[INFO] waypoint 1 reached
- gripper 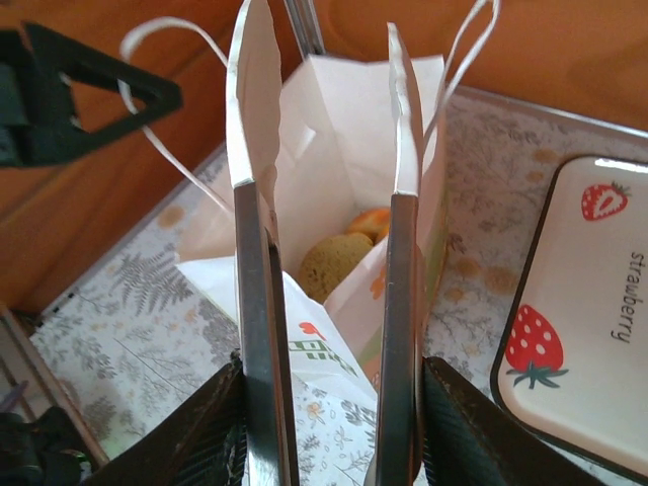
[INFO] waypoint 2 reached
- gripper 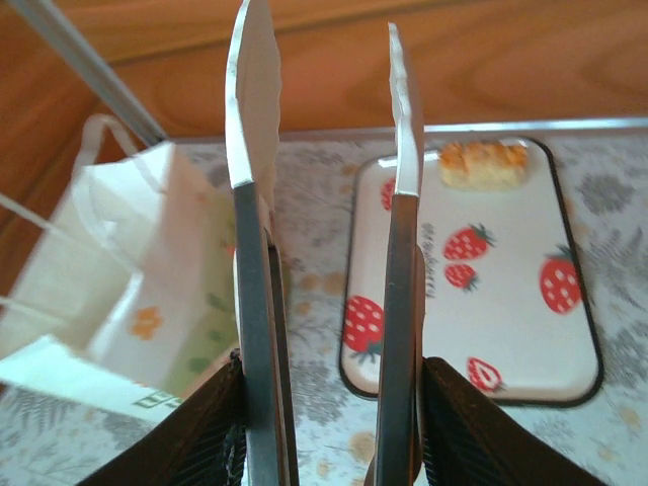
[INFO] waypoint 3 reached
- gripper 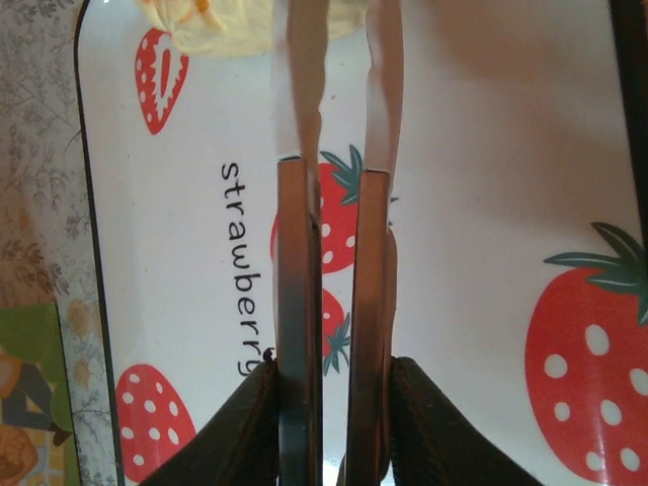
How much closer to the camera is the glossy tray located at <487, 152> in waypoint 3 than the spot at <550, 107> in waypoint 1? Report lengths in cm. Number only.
45.4
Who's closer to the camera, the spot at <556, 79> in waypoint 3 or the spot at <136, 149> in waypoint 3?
spot at <556, 79> in waypoint 3
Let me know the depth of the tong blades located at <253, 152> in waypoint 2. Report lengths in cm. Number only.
11.0
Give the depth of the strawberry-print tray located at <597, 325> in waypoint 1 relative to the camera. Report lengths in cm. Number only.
40.2
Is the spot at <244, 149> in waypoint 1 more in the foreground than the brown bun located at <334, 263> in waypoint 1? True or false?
true
